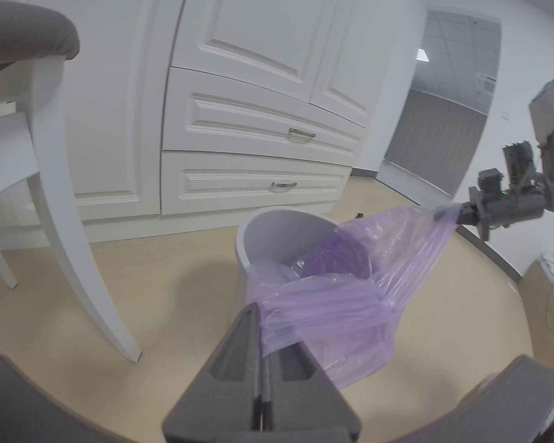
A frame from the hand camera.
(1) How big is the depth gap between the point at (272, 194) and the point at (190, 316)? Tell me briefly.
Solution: By about 12.0 inches.
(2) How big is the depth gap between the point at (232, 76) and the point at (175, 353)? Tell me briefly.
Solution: By about 2.8 inches.
